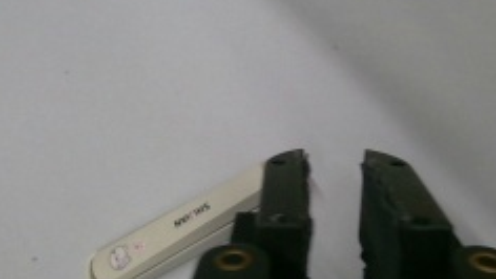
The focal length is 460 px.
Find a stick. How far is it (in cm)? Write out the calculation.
Pixel: (171, 229)
Edge pixels: (170, 212), (191, 251)
Span in pixels = √((191 - 170)² + (251 - 212)²) = 44 px
Physical span ≈ 1.4 cm
Distance from the camera = focal length × physical span / span in pixels = 460 × 1.4 / 44 = 14.6 cm
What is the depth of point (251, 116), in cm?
16.0
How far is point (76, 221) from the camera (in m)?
0.149
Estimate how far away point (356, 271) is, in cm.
13.4
